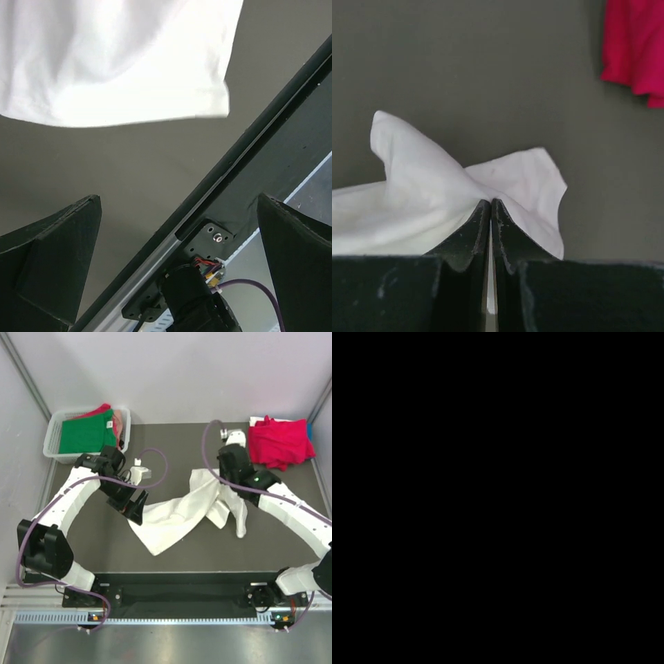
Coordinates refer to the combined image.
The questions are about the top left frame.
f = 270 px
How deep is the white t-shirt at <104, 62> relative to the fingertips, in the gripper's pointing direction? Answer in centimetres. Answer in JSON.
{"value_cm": 11.1}

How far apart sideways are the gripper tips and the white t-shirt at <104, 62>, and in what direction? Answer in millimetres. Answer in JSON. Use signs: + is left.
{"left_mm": 57}

